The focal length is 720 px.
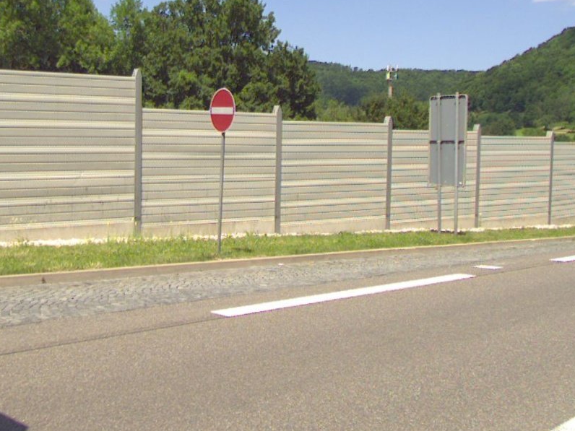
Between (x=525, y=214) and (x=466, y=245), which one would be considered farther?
(x=525, y=214)

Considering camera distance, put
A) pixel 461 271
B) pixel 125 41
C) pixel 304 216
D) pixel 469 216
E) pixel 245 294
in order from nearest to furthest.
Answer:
pixel 245 294, pixel 461 271, pixel 304 216, pixel 469 216, pixel 125 41

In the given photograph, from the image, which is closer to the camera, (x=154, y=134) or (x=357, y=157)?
(x=154, y=134)

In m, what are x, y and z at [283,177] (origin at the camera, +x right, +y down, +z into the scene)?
(-0.14, -0.89, 17.98)

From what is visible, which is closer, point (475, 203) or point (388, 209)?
point (388, 209)

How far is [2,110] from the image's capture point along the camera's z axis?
13000 millimetres

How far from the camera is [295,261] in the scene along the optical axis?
1305 cm

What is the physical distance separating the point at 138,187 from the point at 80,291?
6223mm

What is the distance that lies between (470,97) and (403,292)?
392 inches

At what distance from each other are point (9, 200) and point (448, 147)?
1137cm

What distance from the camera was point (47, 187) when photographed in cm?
1378

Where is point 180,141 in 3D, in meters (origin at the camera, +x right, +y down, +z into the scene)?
(-2.39, -1.57, 15.86)

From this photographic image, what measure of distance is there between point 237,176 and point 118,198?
127 inches

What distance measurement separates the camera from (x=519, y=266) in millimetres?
13973

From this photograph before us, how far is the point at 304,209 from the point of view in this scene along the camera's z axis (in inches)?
730

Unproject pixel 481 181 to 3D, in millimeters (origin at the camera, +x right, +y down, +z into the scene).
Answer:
(5654, -1021, 23329)

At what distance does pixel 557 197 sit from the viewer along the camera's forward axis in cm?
2621

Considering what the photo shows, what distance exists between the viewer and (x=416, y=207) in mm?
21384

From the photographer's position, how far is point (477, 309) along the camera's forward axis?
9133 millimetres

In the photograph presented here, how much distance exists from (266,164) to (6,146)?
662 cm

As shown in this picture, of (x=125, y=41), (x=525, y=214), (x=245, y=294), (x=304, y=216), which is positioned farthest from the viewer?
(x=125, y=41)

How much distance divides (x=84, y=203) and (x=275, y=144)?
5295 mm

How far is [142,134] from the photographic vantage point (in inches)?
598
